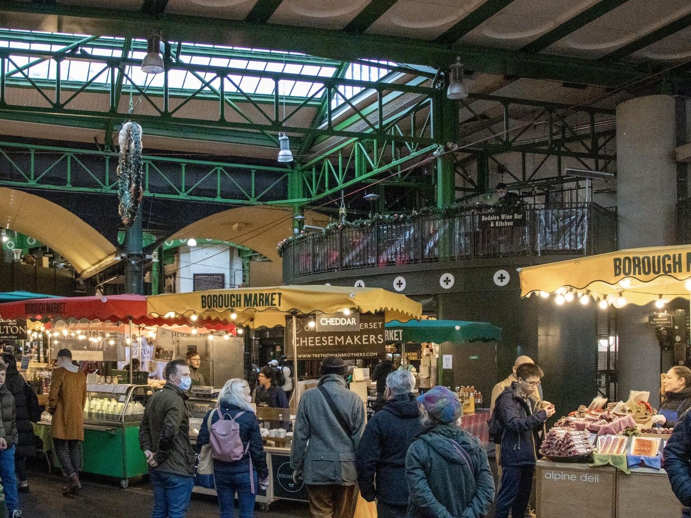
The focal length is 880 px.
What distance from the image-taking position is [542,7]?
14.6m

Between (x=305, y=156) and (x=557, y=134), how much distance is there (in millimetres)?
8708

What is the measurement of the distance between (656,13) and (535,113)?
23.7 ft

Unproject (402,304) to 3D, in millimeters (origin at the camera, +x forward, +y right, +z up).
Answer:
(11212, 732, -576)

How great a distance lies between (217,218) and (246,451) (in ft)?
75.7

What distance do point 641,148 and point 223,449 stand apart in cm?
1256

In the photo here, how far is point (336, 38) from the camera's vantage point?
607 inches

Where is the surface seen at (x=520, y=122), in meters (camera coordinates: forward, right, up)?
(23.02, 4.61, 3.59)

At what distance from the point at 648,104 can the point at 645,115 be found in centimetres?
22

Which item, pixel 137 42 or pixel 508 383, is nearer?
pixel 508 383

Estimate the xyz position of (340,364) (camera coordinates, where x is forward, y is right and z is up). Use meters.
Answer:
(7.32, -0.04, -0.88)

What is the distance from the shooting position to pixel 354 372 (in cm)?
1247

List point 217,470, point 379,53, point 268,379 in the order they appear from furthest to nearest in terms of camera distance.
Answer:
point 379,53
point 268,379
point 217,470

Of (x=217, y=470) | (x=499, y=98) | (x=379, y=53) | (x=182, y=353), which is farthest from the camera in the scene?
(x=182, y=353)

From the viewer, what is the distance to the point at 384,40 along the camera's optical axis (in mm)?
15666

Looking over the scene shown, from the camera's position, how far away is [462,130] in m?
23.7

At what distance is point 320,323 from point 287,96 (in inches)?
649

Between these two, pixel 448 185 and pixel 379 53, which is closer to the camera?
pixel 379 53

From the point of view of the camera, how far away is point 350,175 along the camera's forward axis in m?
28.9

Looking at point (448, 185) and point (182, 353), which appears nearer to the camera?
point (448, 185)

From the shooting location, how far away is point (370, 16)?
1486 cm

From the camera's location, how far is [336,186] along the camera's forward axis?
90.5 ft

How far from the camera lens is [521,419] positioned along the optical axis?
8203 millimetres
